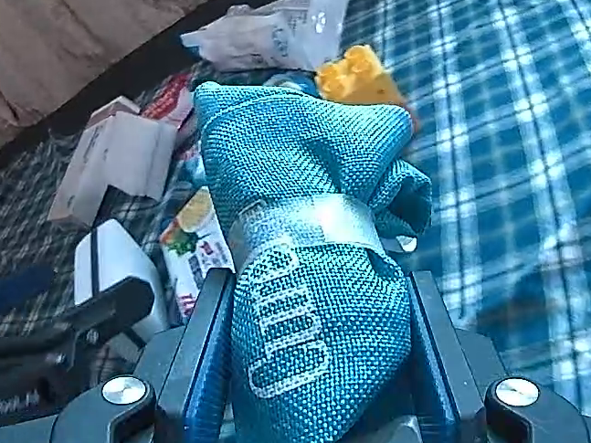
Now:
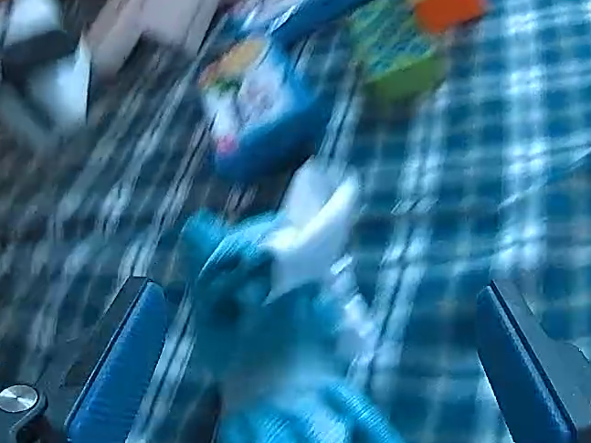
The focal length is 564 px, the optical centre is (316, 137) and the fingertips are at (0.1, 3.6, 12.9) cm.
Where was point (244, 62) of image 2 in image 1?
[199, 215]
